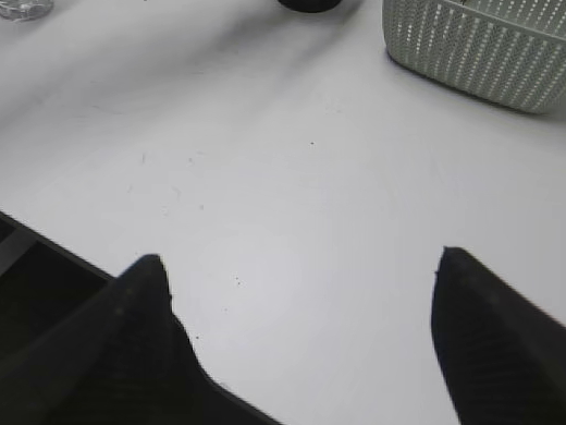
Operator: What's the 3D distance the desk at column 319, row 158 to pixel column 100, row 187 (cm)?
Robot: Approximately 17.2 centimetres
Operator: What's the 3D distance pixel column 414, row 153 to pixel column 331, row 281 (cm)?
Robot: Approximately 14.2 centimetres
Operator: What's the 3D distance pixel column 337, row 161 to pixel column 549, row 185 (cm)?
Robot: Approximately 17.1 centimetres
